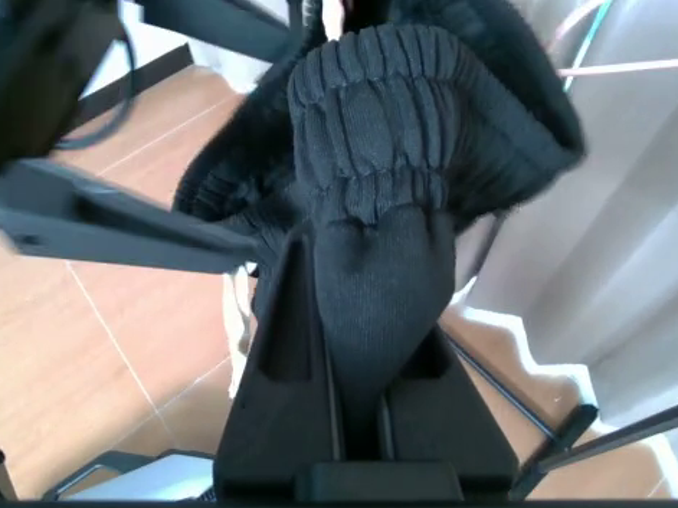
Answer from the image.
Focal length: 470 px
Input: Please report the distance between the lens and the surface at (615, 29).
Output: 0.558 metres
Input: Next, the distance between the surface at (113, 308) and the surface at (652, 461).
Output: 1.365 metres
Input: Say how much deeper the surface at (113, 308) sits than the surface at (621, 343).
Output: 0.258 metres
Input: Which has the larger distance to the camera, the surface at (652, 461) or the surface at (622, 266)?
Output: the surface at (652, 461)
Input: What's the depth of the surface at (510, 402) in this frame?
Output: 1.132 metres
Input: Camera-to-surface at (20, 353) range?
Output: 1.173 metres
Input: Tell me how far it is between the surface at (20, 353) and the surface at (621, 343).
Output: 1.445 metres
